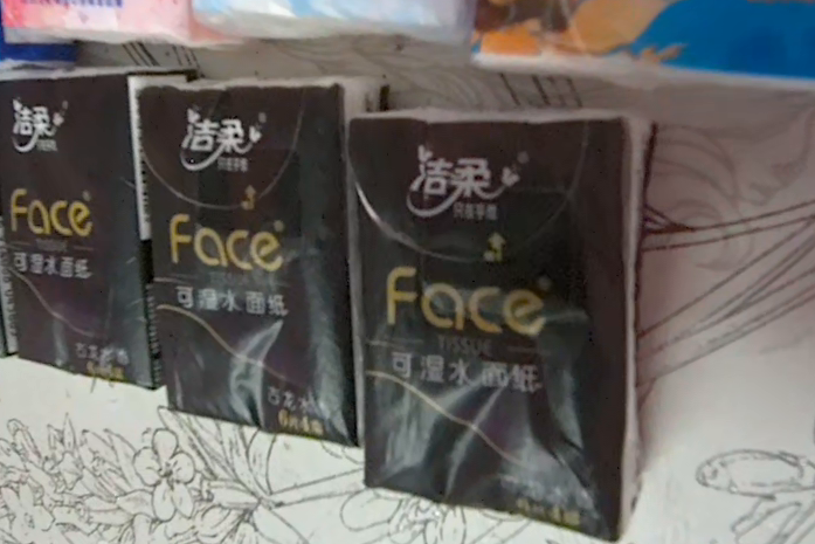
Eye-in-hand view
open gripper how much for the black Face packet at pixel (497,206) in inches?
1.8 inches

